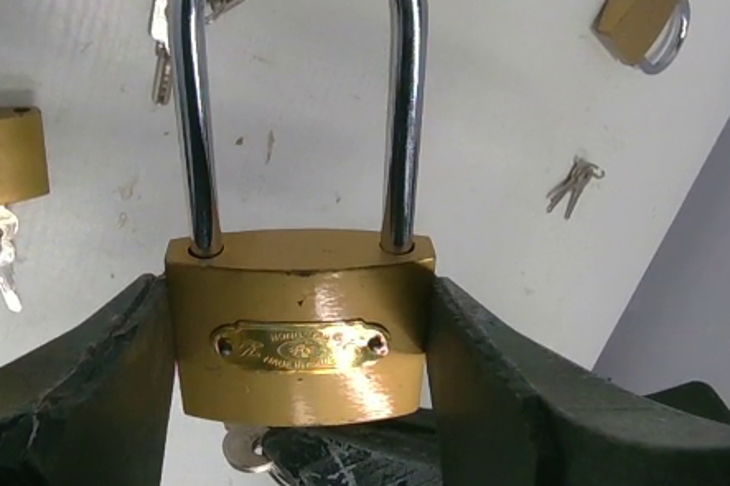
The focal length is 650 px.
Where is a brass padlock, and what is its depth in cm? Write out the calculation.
Position in the image: (300, 325)
Endpoints: (183, 151), (417, 151)
Span in pixels = 417 - 183 = 234 px
Real span ≈ 4.5 cm
Distance = focal length × real span / span in pixels = 650 × 4.5 / 234 = 12.5 cm
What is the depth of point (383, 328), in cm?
13.5
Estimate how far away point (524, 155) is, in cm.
41.7
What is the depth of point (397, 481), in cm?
15.9
